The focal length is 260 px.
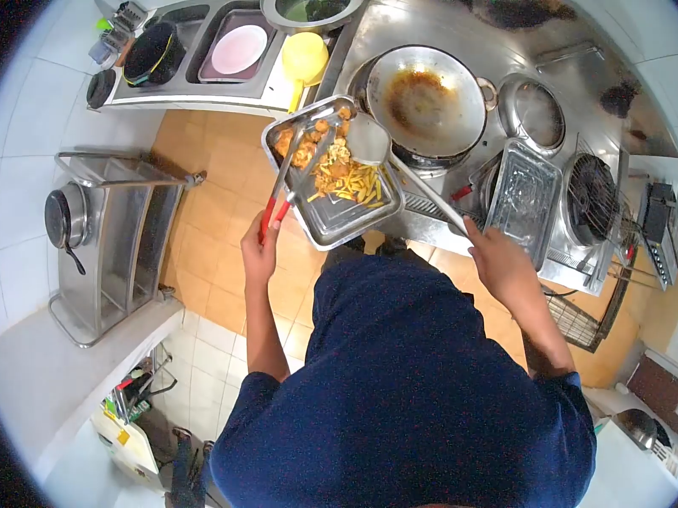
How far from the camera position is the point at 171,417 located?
6.119 ft

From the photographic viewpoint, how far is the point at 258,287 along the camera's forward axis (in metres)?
0.501

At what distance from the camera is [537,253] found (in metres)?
0.604

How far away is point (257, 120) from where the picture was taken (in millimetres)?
1186

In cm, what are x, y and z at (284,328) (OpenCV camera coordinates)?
(-32.7, 44.2, 149.3)

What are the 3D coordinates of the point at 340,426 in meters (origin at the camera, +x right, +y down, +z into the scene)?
(-0.003, 0.233, 0.296)

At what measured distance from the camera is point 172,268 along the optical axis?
1489 millimetres

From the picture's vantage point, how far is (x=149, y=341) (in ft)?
3.967

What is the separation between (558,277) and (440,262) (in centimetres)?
100.9

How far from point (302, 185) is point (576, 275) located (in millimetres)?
1090

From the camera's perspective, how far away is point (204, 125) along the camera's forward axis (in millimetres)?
1239

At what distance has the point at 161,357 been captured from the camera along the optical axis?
1.653 m

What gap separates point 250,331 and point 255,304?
0.056m

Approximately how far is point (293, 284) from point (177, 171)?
92.1 centimetres

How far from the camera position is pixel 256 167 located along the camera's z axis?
4.216 ft

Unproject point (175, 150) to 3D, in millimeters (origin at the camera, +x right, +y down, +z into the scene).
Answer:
(-1033, -636, 1300)
